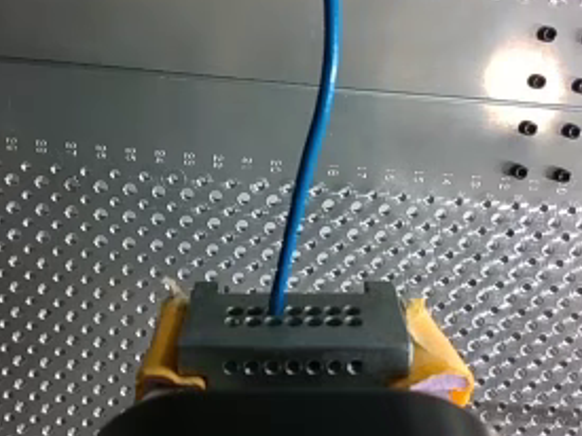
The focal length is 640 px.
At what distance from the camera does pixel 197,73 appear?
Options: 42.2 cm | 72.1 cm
42.2 cm
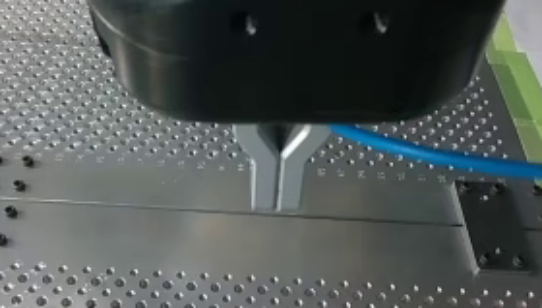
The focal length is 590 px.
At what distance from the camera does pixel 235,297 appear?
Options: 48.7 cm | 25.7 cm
48.7 cm
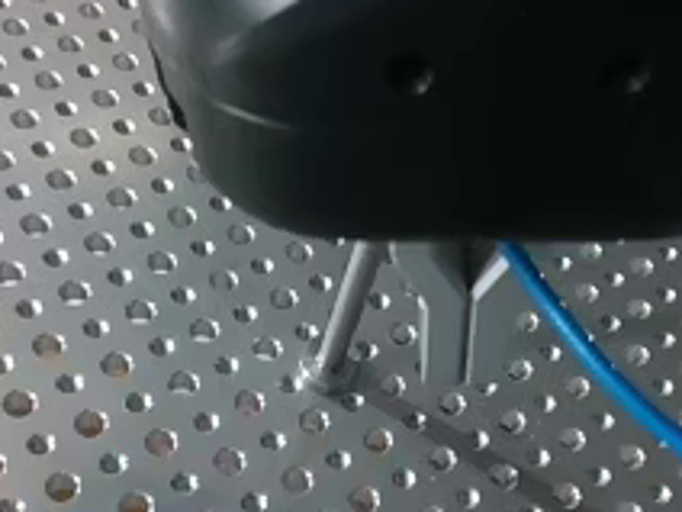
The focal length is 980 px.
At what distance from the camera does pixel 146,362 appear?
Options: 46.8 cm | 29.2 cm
29.2 cm
